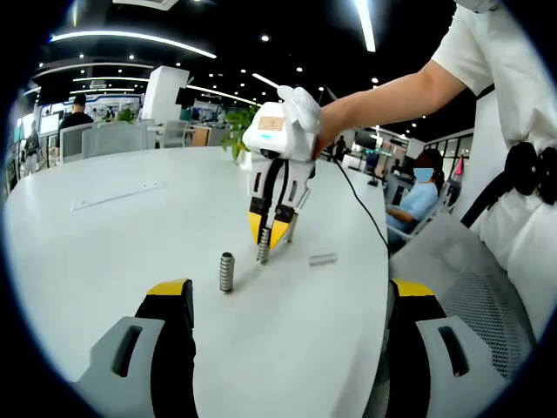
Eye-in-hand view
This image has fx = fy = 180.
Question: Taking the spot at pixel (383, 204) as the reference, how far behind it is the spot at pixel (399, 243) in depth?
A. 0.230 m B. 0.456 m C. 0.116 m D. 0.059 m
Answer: A

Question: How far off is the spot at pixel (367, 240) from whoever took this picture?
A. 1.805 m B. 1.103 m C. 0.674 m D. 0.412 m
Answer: D

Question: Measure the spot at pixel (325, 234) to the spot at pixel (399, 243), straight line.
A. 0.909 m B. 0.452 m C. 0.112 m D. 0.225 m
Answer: A

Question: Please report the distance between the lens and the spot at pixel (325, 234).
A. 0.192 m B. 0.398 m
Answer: B

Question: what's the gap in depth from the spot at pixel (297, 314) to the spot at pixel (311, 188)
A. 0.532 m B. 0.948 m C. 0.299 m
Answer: A

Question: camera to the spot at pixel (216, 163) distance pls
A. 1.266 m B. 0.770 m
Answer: B

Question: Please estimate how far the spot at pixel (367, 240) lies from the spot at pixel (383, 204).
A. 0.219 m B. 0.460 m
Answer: B

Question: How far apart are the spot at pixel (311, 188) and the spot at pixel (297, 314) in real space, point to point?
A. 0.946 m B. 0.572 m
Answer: B

